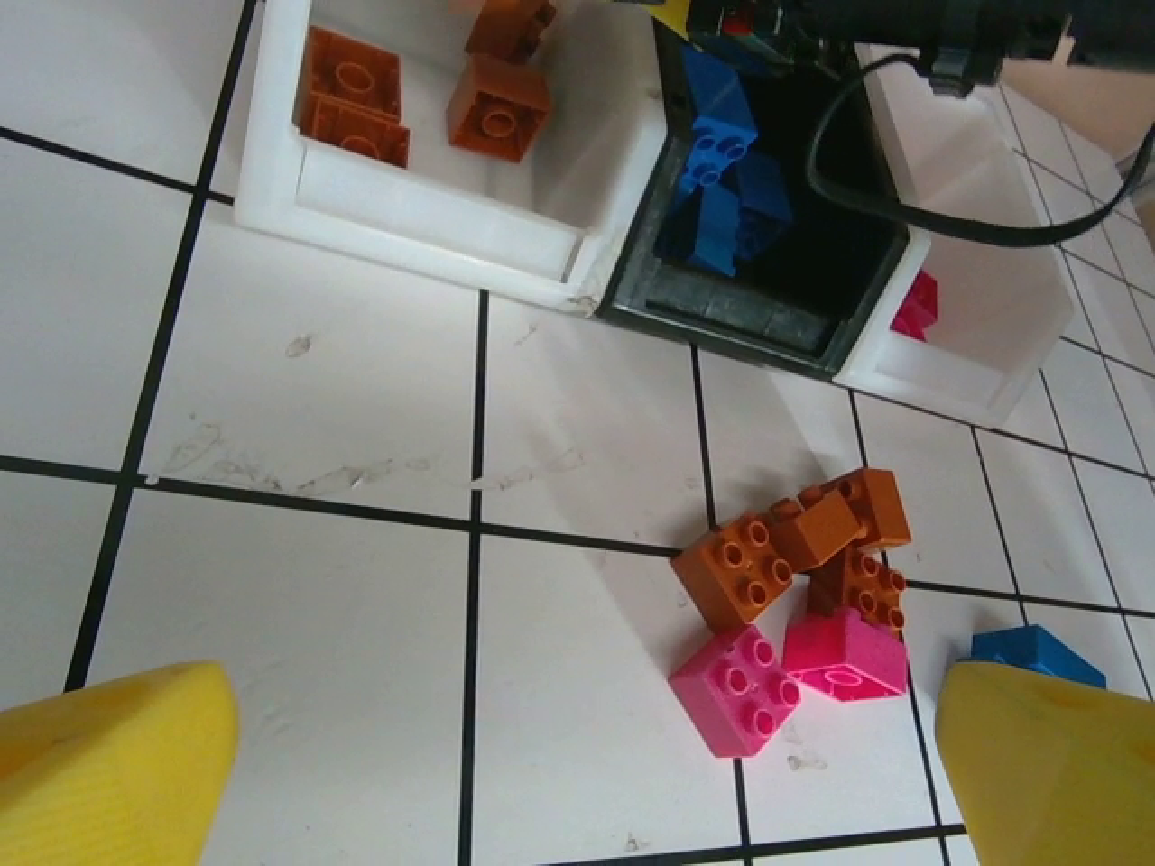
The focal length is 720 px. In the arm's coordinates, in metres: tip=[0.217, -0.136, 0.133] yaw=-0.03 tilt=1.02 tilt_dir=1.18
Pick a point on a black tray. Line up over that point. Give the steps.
Black tray: pixel (731, 316)
Where the gripper would land: (345, 743)
Gap right in the picture ≈ 0.118 m
Gap up in the picture ≈ 0.157 m
Picture right, in the arm's axes = (cos(yaw), sin(yaw)) = (cos(-0.03), sin(-0.03)) = (1.000, -0.030)
Picture up, in the arm's axes = (-sin(yaw), cos(yaw)) = (0.030, 1.000)
Move = gap right × picture right + gap up × picture up = 0.118 × (1.000, -0.030) + 0.157 × (0.030, 1.000) = (0.123, 0.153) m
New position = tip + move = (0.217, -0.136) + (0.123, 0.153) = (0.340, 0.017) m
Distance to move = √(0.123² + 0.153²) = 0.196 m
Already lined up (within 0.02 m)? 0.196 ≥ 0.02, so no
